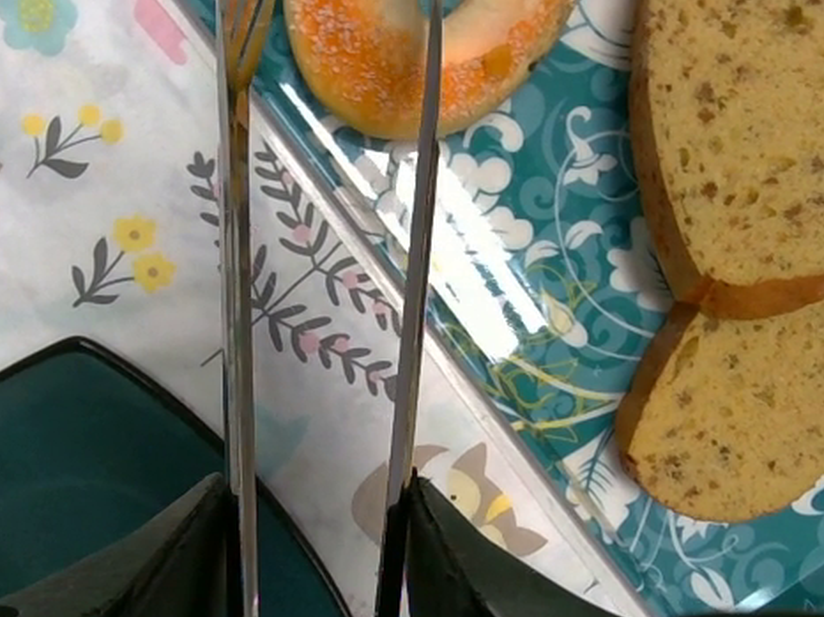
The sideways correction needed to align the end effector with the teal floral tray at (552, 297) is 7.9 centimetres right.
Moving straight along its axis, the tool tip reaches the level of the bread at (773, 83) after 12.0 centimetres.
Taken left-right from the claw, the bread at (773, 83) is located 13.0 centimetres right.
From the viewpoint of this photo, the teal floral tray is 24.8 centimetres away.
